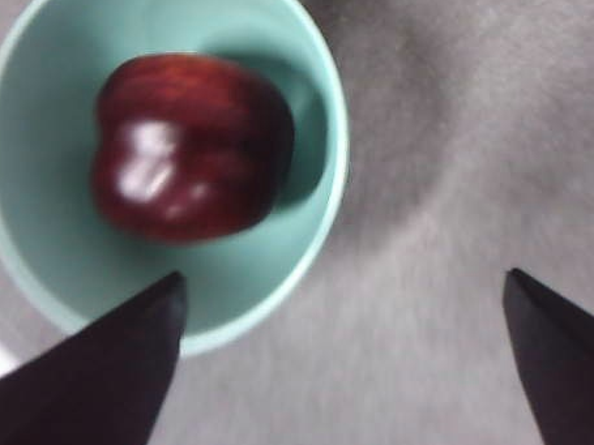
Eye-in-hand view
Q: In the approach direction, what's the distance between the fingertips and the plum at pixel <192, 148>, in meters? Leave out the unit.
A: 0.057
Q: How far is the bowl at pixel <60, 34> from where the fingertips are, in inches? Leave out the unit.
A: 5.4
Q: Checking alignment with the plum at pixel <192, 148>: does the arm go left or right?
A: left
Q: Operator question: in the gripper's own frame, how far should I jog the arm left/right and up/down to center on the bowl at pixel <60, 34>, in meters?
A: left by 0.094, up by 0.037
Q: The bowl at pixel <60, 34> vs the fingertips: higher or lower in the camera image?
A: higher
